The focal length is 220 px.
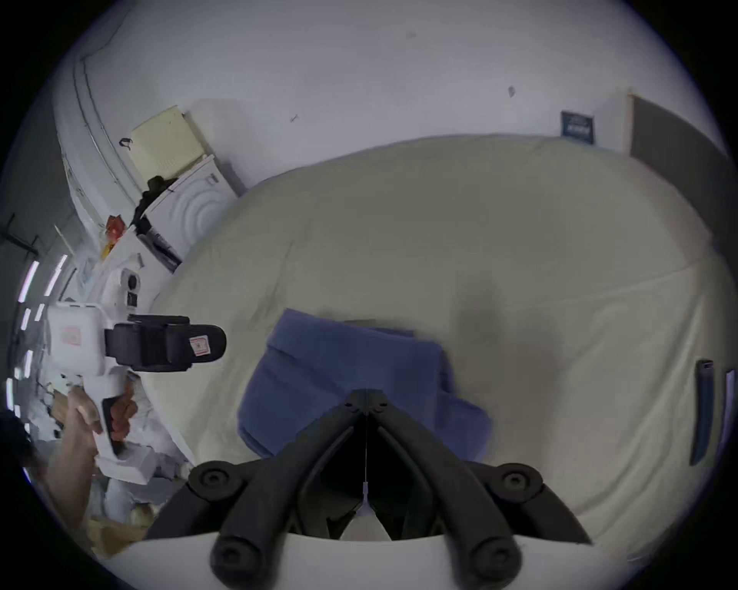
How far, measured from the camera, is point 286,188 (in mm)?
775

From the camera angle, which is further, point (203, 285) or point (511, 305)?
point (203, 285)

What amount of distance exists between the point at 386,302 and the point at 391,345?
0.07 m

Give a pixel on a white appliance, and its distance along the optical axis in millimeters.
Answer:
(187, 211), 870 millimeters

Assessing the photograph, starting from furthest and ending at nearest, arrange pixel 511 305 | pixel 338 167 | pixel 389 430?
pixel 338 167 > pixel 511 305 > pixel 389 430

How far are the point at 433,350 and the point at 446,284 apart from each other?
0.316 feet

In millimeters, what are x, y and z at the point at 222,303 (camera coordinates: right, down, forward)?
(-322, 17, 410)

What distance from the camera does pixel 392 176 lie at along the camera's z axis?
50.1 centimetres

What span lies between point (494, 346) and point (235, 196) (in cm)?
154.4

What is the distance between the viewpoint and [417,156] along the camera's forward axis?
56.1cm

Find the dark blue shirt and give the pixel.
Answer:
(344,379)

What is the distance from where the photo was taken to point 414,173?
0.48 metres

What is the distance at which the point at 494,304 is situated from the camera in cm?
21.7

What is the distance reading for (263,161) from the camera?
3.483 ft

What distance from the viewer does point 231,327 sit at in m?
0.35

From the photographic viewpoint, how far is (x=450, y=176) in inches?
16.51

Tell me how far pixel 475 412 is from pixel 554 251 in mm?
237

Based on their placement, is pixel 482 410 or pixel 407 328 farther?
pixel 407 328

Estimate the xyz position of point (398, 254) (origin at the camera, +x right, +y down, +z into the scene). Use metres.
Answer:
(0.042, -0.060, 0.312)
